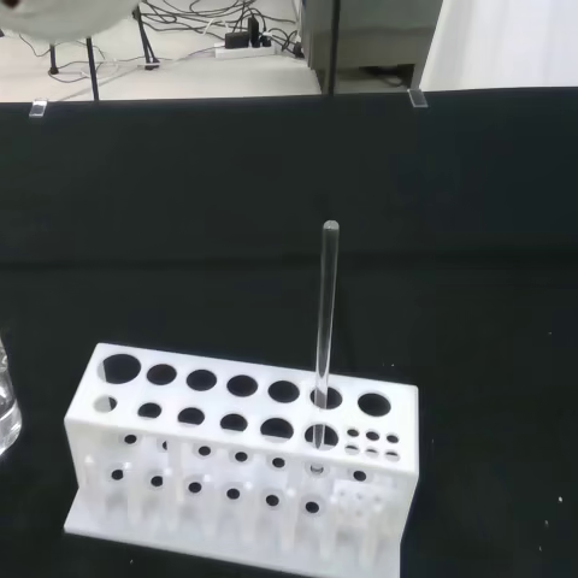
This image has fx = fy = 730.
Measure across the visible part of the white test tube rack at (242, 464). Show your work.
True size ≈ 22.5 cm
Opposite edges: (69, 439), (414, 488)
Size in pixels = √((414 − 69)² + (488 − 439)²) = 348 px
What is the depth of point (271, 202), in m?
0.81
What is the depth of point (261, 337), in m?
0.66
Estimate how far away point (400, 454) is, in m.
0.46
